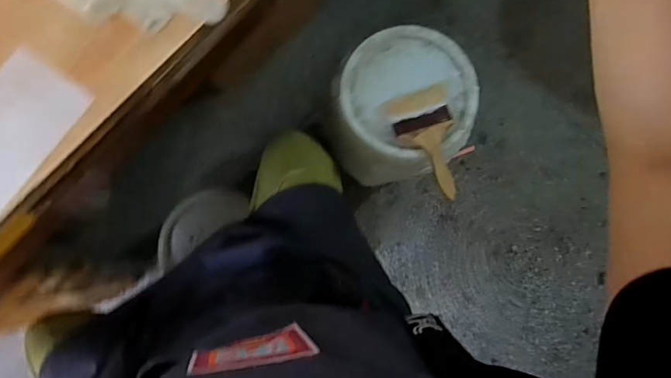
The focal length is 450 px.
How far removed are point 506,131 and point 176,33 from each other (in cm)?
100.9

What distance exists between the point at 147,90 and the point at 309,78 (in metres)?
0.838

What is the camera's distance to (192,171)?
123.7 cm

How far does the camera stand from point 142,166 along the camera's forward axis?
116.1 centimetres

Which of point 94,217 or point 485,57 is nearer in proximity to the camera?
point 94,217

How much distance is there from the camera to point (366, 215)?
123.5 centimetres

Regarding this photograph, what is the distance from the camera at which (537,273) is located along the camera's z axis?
4.017 feet

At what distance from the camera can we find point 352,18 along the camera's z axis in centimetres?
122.5

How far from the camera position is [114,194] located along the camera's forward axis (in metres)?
1.127

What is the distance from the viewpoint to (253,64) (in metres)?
1.222

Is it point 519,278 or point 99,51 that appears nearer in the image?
point 99,51

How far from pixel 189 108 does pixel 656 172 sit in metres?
1.101

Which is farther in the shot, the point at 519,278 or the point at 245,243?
the point at 519,278

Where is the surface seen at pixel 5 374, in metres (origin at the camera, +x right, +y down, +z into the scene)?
(-0.848, 0.474, 1.190)

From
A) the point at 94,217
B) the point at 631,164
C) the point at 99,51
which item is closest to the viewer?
the point at 631,164

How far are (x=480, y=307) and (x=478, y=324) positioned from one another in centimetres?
4.5

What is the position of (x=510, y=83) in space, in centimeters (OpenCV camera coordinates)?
(48.6, -29.3, 124.0)

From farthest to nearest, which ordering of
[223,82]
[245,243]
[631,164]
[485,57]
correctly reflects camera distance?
[485,57], [223,82], [245,243], [631,164]

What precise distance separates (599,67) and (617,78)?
0.046ft

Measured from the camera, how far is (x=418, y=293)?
1228 millimetres

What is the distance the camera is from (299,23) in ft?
3.913

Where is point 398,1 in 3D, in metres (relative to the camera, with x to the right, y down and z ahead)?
(0.183, -0.548, 1.300)

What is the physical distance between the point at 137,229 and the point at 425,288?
0.771 meters
